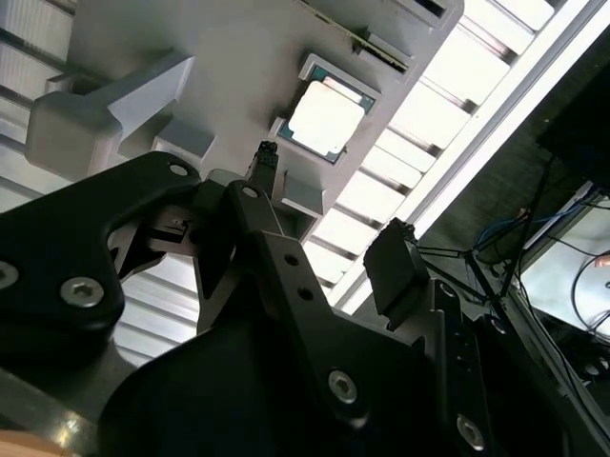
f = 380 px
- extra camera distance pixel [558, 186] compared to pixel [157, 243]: 109.6 cm
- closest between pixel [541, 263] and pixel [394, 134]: Pixel [394, 134]
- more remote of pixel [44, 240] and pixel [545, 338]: Pixel [545, 338]
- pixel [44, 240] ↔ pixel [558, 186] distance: 142.6 cm
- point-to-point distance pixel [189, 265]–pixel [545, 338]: 106.8 cm
